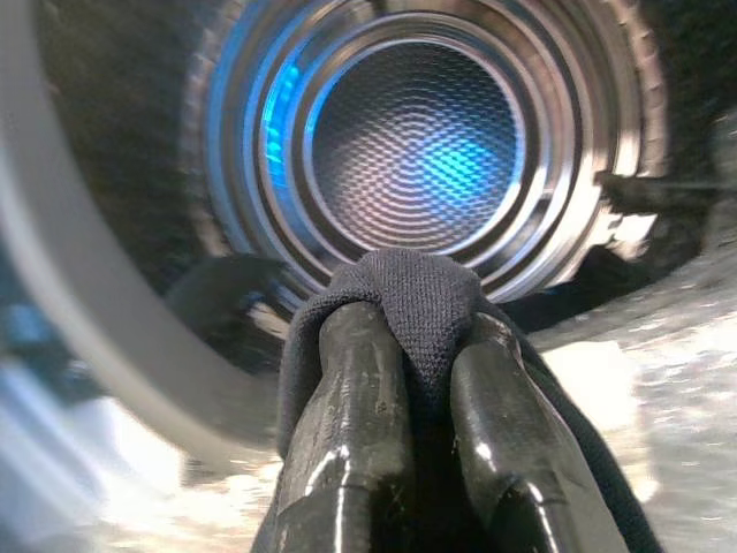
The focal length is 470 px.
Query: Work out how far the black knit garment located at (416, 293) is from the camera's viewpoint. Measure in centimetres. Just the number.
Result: 8.4
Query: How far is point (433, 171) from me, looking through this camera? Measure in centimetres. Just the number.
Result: 72.5
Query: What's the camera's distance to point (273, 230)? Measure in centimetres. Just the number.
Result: 72.6
